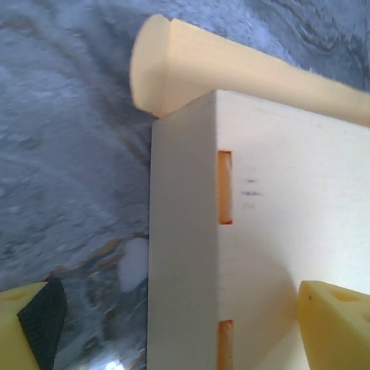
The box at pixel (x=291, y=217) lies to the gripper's right.
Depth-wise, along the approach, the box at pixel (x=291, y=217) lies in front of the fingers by 0.013 m.
